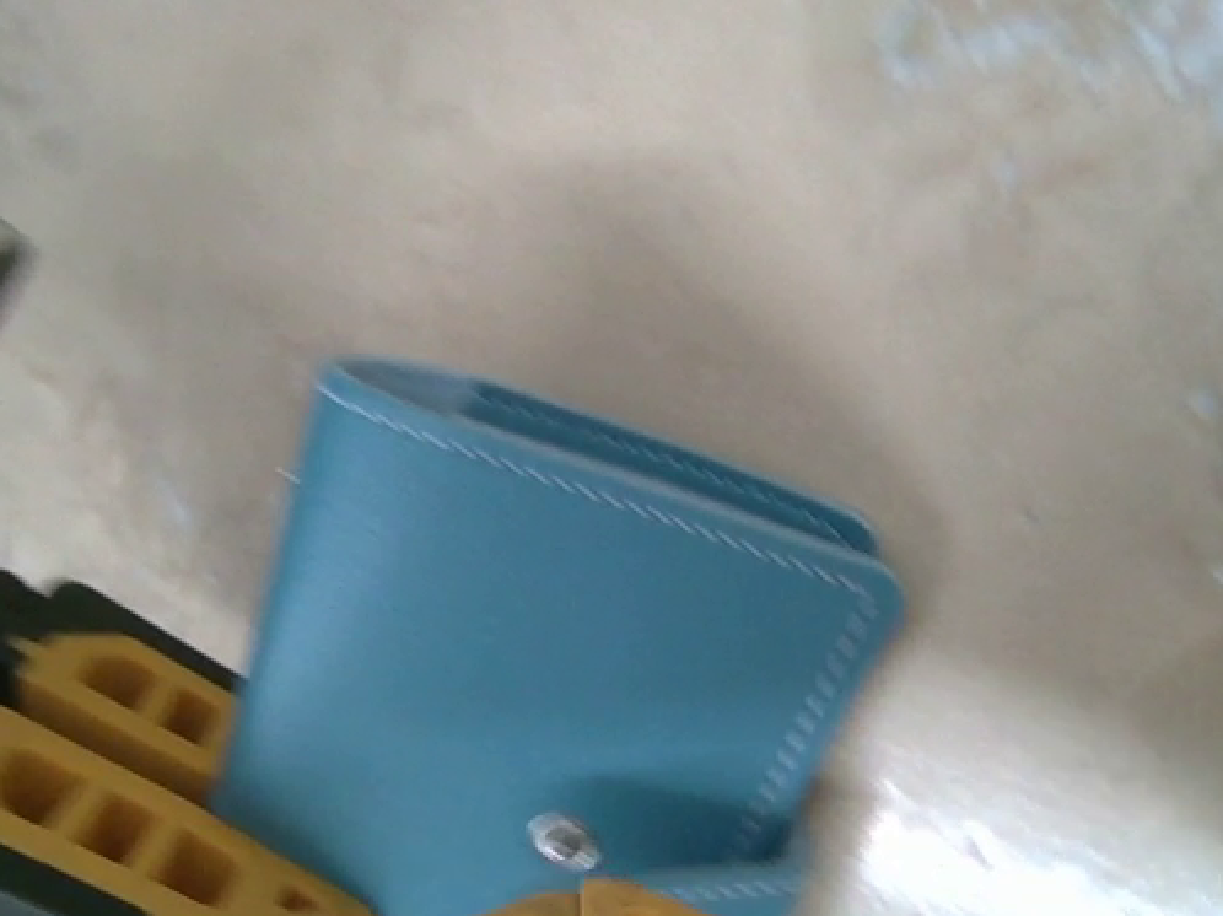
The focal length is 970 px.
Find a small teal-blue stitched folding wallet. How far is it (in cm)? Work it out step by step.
Pixel: (566, 649)
Edge pixels: (267, 606), (806, 786)
Size in the image = sqrt((806 - 267)^2 + (786 - 606)^2) = 568 px
Real size ≈ 7.2 cm
Depth = focal length * real size / size in the image = 970 * 7.2 / 568 = 12.3 cm
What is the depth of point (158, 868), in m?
0.126
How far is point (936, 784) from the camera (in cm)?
12.4
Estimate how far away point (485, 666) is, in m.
0.120
